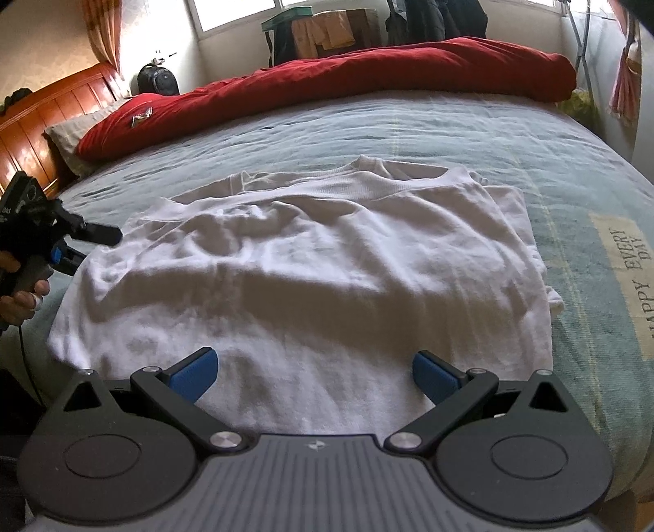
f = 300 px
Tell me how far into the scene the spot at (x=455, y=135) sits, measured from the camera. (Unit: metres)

approximately 0.363 metres

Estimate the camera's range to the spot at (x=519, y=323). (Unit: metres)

approximately 0.139 metres

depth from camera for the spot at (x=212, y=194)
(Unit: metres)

approximately 0.333 metres

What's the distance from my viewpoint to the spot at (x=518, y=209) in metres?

approximately 0.205 metres

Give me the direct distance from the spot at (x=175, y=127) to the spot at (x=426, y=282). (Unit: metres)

approximately 0.902 metres

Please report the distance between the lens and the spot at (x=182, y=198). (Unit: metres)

approximately 0.347 metres

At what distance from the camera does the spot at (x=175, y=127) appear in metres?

approximately 0.765 metres

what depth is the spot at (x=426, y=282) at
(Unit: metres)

approximately 0.163 metres

